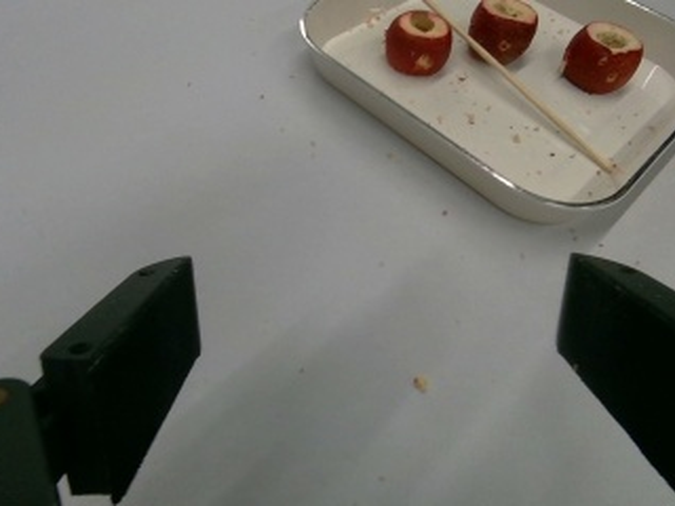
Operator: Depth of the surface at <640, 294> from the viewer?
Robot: Looks like 7.6 centimeters.
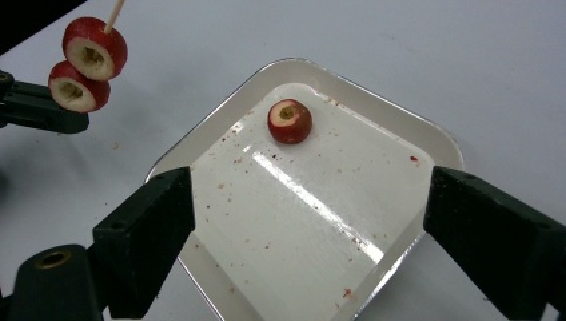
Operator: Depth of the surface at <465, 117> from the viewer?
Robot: Looks like 17.8 centimeters.
